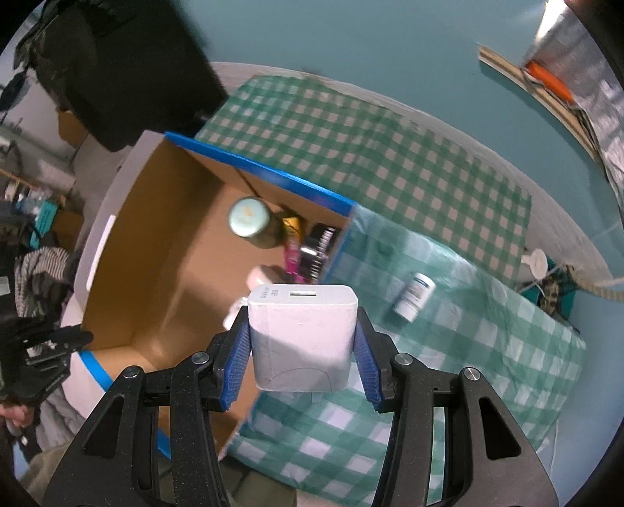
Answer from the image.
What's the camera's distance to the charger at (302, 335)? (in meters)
0.105 meters.
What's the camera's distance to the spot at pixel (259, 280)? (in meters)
0.242 meters.
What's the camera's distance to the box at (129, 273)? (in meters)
0.249 meters.
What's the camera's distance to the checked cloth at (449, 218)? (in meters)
0.578 meters.
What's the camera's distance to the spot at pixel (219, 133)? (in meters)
0.735 meters.
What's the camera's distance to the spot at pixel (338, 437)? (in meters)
0.230 meters.
